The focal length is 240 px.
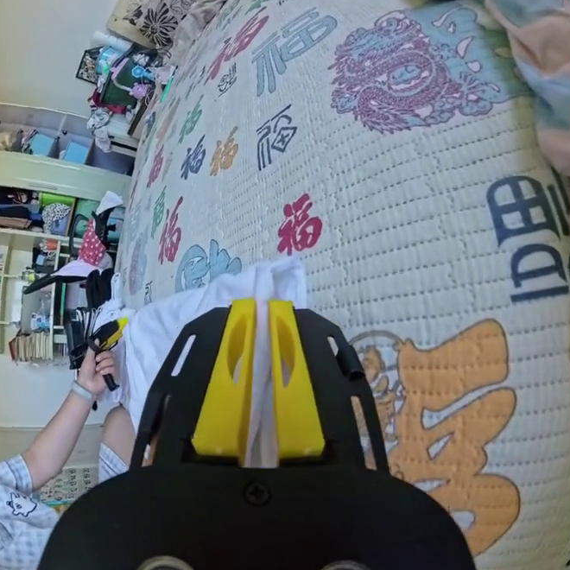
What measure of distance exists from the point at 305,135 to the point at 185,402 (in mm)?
212

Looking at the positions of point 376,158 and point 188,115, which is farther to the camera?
point 188,115

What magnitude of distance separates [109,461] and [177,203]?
62.6 cm

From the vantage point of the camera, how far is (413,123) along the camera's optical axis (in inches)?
4.99

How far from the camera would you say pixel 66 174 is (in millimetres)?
1679

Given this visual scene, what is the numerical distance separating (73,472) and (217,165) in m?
2.394

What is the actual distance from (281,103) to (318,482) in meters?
0.292

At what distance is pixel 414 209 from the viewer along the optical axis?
0.413 ft

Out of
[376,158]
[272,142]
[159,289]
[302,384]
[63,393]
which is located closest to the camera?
[302,384]

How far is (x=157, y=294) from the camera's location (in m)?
0.393

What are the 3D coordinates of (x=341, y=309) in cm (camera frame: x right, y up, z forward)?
(3.6, -1.5, 15.0)

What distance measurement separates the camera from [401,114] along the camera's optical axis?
132 mm

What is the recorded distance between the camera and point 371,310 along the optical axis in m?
0.136

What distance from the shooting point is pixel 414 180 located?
12.6cm

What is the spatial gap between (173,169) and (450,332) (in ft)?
1.664

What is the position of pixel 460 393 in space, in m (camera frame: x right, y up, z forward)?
(0.089, -0.050, 0.096)

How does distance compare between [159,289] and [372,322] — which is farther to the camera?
[159,289]

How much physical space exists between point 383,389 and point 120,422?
2.295ft

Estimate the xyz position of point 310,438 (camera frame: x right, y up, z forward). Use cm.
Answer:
(0.8, -4.2, 5.8)

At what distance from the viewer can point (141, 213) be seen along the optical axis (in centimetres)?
59.5

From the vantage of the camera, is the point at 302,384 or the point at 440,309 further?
the point at 440,309

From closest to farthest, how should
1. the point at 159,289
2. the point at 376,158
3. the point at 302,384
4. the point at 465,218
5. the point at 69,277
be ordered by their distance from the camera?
1. the point at 302,384
2. the point at 465,218
3. the point at 376,158
4. the point at 159,289
5. the point at 69,277

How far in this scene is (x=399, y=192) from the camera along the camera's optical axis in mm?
132
